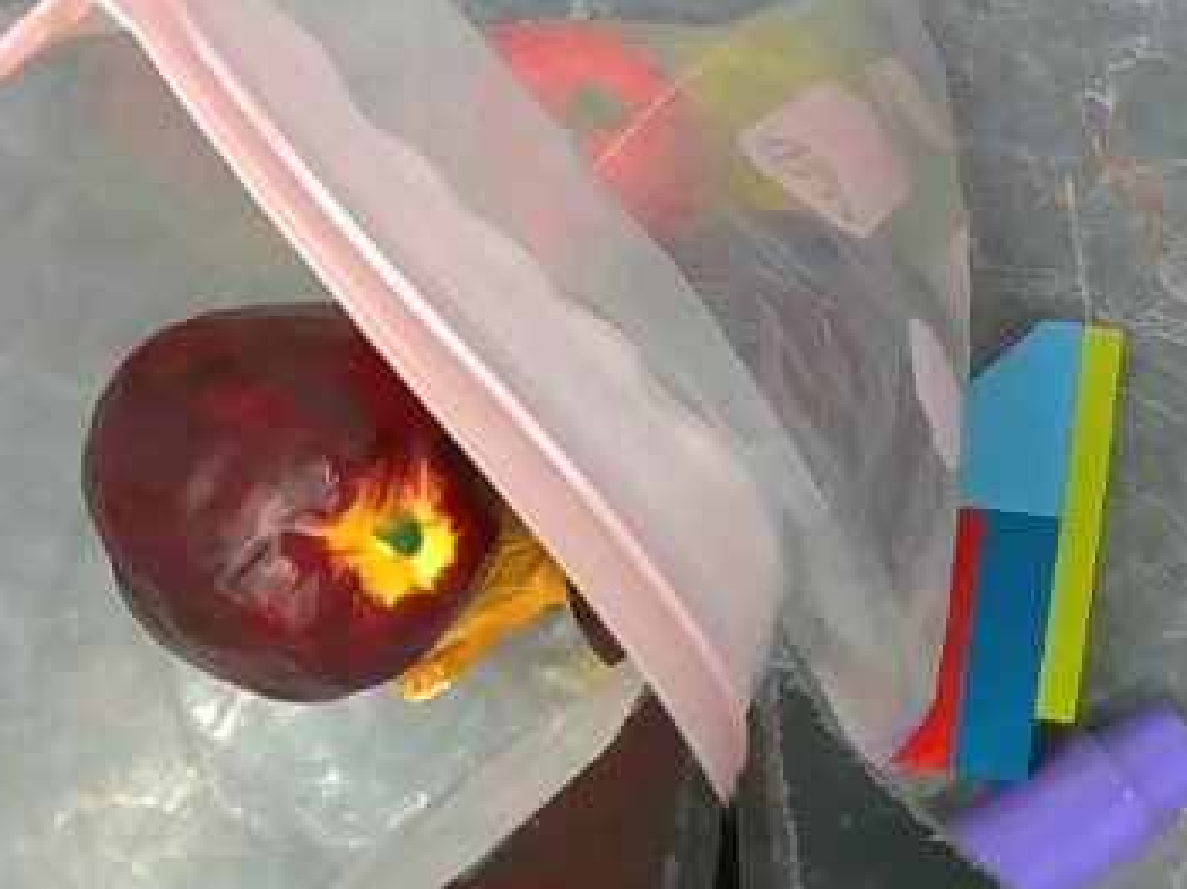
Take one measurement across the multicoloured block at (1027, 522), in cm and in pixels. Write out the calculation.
Physical span: about 11.1 cm
Edges: (979, 775), (1066, 325)
Apparent span = sqrt((1066 - 979)^2 + (775 - 325)^2) = 458 px
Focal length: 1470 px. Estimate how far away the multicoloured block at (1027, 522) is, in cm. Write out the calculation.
Distance = focal length * physical span / apparent span = 1470 * 11.1 / 458 = 35.6 cm
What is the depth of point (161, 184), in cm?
39.8
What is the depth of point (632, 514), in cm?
11.1
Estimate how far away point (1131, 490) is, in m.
0.385
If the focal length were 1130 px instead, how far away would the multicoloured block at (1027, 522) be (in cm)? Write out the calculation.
Distance = focal length * physical span / apparent span = 1130 * 11.1 / 458 = 27.4 cm
